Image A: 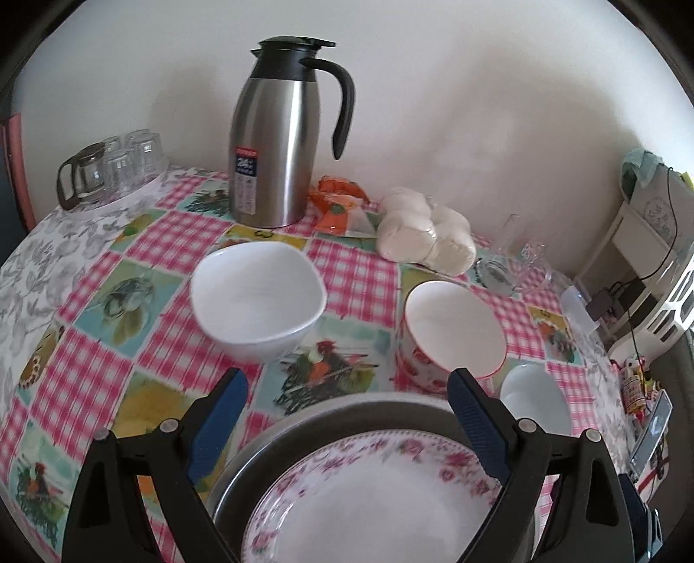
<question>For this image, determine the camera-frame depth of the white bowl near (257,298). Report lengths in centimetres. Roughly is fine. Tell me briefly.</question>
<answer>The white bowl near (257,298) sits about 28 cm away.</answer>
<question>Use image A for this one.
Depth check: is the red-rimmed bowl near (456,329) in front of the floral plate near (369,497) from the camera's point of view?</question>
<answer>no</answer>
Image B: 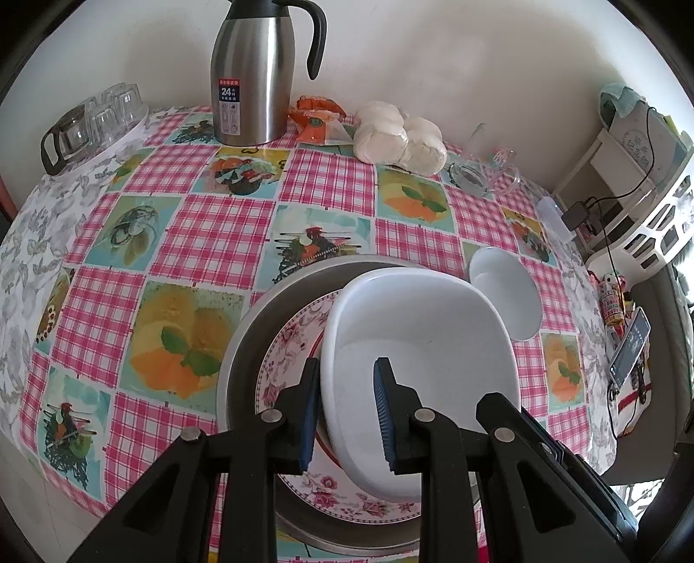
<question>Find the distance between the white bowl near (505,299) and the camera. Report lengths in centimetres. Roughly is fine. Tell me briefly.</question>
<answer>Roughly 28 cm.</answer>
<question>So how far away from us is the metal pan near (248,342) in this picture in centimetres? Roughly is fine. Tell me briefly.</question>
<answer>The depth is 17 cm.</answer>
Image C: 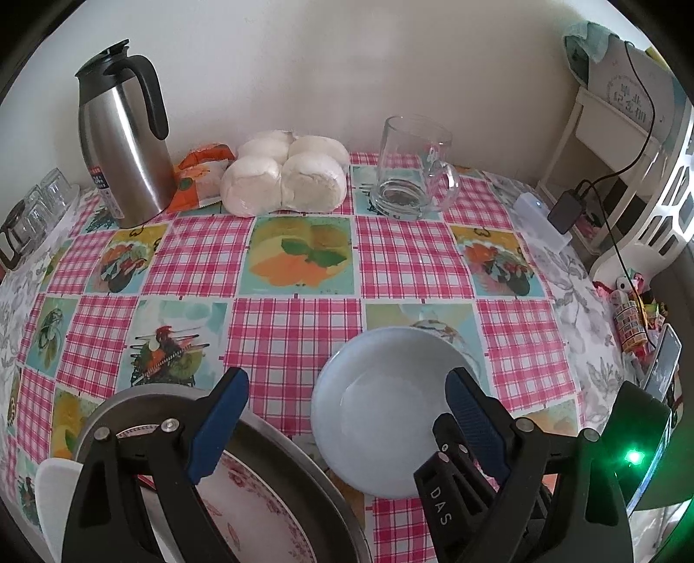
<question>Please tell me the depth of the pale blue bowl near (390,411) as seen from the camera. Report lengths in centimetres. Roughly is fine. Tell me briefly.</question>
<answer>Around 18 cm.</answer>
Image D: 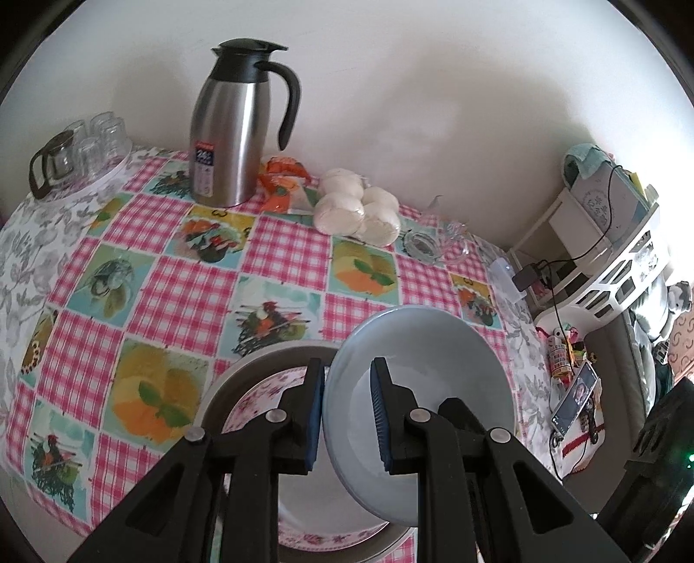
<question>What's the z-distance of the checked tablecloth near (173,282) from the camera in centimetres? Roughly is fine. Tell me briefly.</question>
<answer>That's 30 cm.</answer>
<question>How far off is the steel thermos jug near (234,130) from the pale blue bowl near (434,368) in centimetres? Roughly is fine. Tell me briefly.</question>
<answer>That's roughly 38 cm.</answer>
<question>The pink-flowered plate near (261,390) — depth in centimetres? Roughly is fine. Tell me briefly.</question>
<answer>About 23 cm.</answer>
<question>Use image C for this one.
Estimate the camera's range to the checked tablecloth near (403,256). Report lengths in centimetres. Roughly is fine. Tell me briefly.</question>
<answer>It's roughly 29 cm from the lens.</answer>
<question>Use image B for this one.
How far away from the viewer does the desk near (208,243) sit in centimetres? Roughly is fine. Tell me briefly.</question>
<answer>26 cm.</answer>
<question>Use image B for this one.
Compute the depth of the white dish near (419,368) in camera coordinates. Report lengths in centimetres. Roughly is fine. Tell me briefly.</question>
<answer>Approximately 17 cm.</answer>
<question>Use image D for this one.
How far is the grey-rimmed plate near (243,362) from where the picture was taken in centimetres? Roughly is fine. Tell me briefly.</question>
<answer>It's about 23 cm away.</answer>
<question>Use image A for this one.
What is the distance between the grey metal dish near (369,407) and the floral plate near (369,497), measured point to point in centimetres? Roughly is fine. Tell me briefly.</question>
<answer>Looks like 7 cm.</answer>
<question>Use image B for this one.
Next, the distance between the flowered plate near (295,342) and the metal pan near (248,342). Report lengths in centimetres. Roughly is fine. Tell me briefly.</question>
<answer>The distance is about 4 cm.</answer>
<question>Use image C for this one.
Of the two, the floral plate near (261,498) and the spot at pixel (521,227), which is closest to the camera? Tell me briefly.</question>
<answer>The floral plate near (261,498), it seems.</answer>
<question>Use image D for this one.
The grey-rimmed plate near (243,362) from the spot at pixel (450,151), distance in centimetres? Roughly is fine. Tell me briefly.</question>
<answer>Straight line: 59 cm.</answer>
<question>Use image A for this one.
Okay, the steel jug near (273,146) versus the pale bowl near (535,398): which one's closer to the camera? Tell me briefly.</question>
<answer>It's the pale bowl.</answer>
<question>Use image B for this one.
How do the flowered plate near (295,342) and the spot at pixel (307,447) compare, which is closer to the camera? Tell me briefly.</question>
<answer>The nearer one is the spot at pixel (307,447).</answer>
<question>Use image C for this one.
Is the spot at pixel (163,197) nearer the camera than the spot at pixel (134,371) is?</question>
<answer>no</answer>
